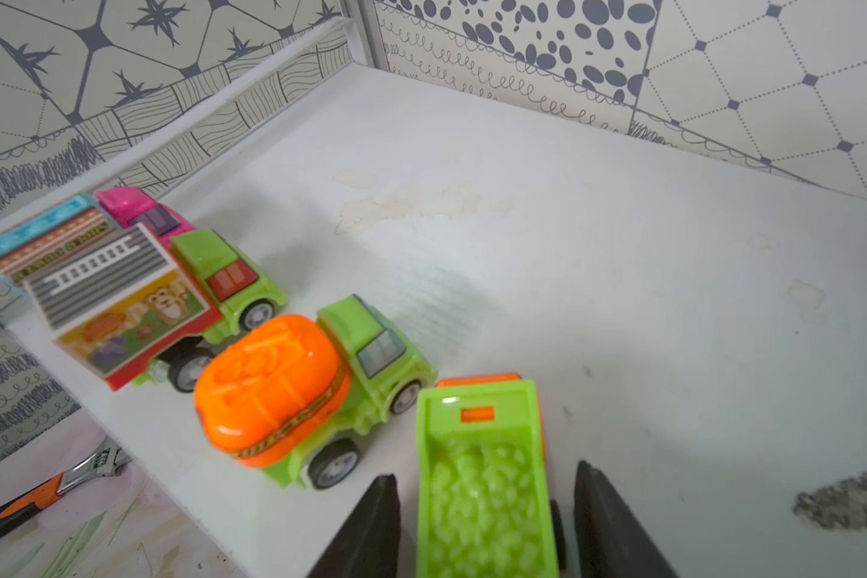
(1) pointing line of jaws within 1 in of the orange mixer truck at (288, 386)
True or false?
Solution: false
(2) What's the lateral misalignment of the pink-and-blue car relative to the jaws? Round it.
Solution: left: 5 in
(3) Determine the left-right offset of the grey box truck at (120, 298) from the fingertips. Round it.
Solution: left: 4 in
(4) Work out how far the green dump truck at (483, 503) is from the camera's viewpoint. Round it.
Solution: about 3 in
(5) Checking: how far is the pink-and-blue car from my camera right now? Round it.
Solution: about 5 in
(6) Estimate depth: the grey box truck at (120, 298). Round it.
Solution: about 4 in
